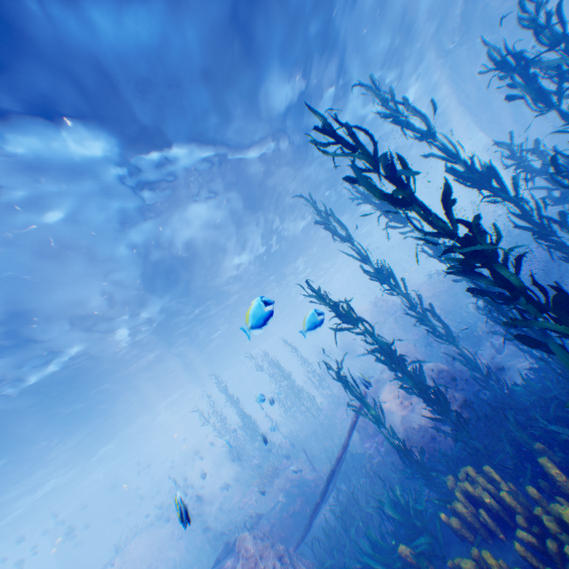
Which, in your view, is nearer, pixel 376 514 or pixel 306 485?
pixel 376 514

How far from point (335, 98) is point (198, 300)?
49.1 ft

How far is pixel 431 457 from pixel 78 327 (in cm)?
1525

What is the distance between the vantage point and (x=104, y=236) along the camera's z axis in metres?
10.5

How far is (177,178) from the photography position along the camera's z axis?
1077cm

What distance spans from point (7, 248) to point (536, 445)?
13496 millimetres

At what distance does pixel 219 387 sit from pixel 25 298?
17451 millimetres

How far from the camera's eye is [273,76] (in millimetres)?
10250

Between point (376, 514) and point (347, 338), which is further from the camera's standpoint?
point (347, 338)

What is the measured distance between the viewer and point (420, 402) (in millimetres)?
9258

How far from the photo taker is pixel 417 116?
256 inches

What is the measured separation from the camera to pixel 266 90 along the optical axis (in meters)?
10.5

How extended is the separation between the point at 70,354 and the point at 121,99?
1299 cm

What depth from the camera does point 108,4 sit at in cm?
602

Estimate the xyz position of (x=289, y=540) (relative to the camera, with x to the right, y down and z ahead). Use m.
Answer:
(0.17, 8.97, 9.95)

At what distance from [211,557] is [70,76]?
22.4 metres

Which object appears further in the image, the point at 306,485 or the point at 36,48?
the point at 306,485

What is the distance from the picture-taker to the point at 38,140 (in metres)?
6.98

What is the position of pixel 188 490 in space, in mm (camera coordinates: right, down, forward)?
(-14130, 30430, 42062)

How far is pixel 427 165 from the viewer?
3775 cm

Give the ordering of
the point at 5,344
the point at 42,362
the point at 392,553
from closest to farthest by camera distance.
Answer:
the point at 392,553
the point at 5,344
the point at 42,362

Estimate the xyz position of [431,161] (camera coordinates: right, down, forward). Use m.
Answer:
(19.43, -16.26, 37.56)

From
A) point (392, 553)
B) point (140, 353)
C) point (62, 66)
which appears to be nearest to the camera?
point (392, 553)
